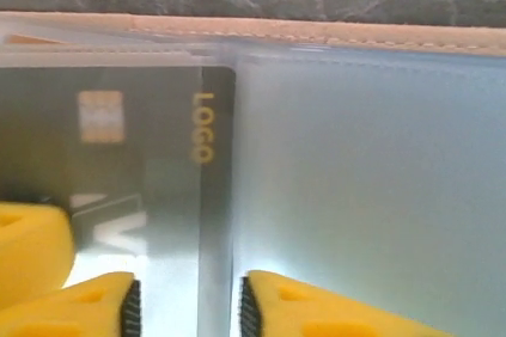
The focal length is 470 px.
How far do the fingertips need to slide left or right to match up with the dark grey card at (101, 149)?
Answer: 18 mm to the left
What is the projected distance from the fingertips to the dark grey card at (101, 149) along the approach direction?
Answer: 15 mm
